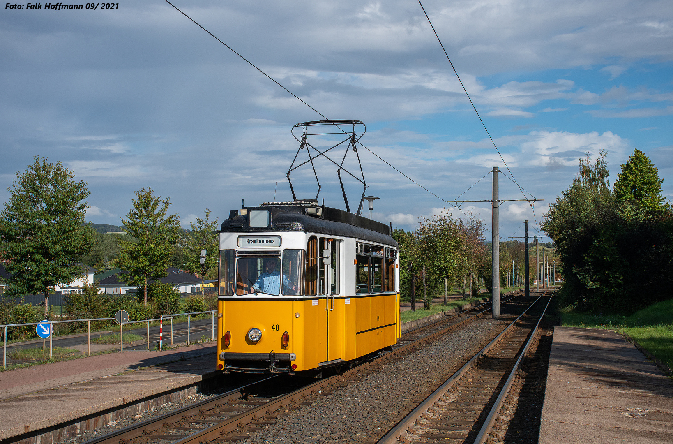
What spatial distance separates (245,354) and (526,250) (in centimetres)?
4554

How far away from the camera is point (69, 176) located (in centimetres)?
3161

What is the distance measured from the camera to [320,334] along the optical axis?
9.73m

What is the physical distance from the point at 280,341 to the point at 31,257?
2615 cm

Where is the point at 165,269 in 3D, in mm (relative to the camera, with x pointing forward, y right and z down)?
(36250, -11527, 3204)

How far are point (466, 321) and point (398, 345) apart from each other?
10.0m

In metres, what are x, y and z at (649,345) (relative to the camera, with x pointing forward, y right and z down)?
(15.55, 9.07, 3.59)

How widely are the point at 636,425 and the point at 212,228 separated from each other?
156 ft

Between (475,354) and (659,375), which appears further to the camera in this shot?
(475,354)

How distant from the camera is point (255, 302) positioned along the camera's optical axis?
9.27 meters

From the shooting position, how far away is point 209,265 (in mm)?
45219

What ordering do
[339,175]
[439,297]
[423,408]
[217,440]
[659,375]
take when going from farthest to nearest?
[439,297] > [339,175] > [659,375] > [423,408] > [217,440]

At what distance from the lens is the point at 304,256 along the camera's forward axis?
9.38 metres

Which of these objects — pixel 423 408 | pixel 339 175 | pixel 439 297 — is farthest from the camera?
pixel 439 297

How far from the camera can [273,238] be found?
9375mm

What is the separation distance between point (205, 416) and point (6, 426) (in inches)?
106

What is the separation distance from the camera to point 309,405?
8.95 m

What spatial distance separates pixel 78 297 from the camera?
3195 cm

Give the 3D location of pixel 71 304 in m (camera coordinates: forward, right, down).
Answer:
(31.56, -15.57, 4.84)

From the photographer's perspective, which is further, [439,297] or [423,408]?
[439,297]

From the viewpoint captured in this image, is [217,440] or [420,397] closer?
[217,440]

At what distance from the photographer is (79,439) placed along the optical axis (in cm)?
735

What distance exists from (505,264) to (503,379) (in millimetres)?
65353
